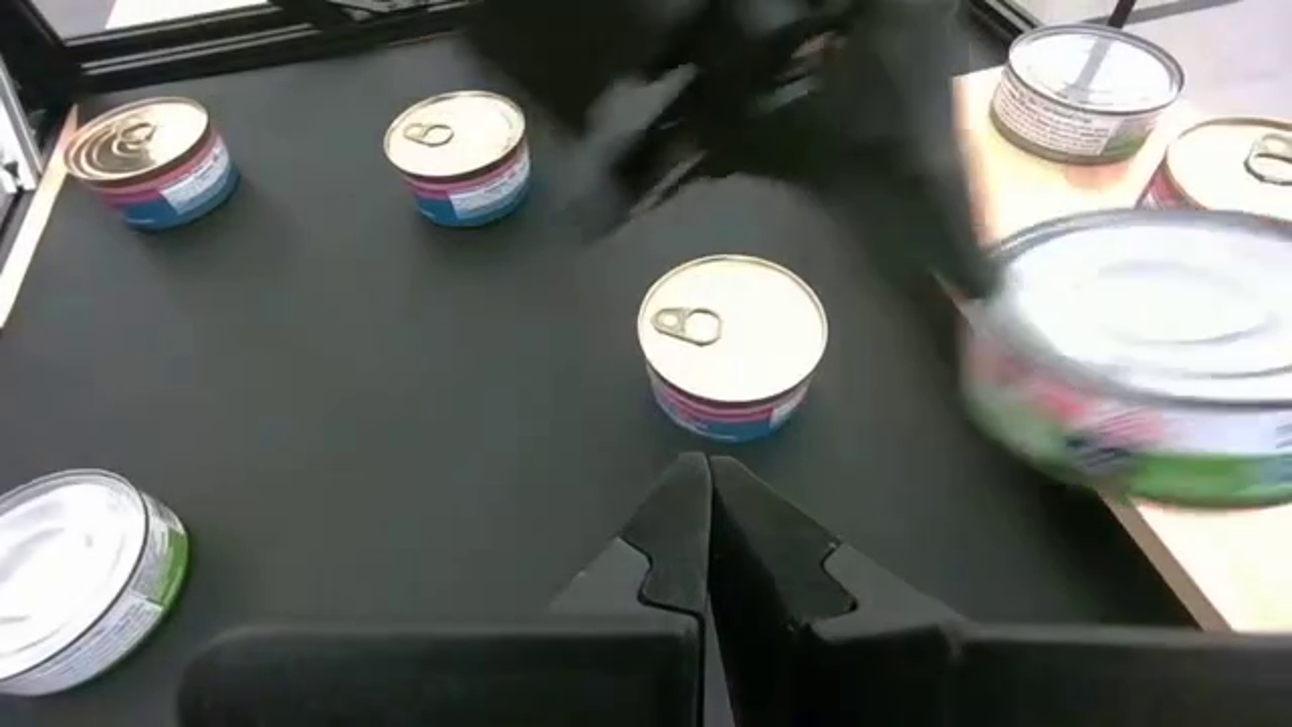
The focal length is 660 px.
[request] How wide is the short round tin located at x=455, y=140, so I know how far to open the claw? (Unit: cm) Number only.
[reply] 7.7
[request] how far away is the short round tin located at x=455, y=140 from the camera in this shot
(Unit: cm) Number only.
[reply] 39.6
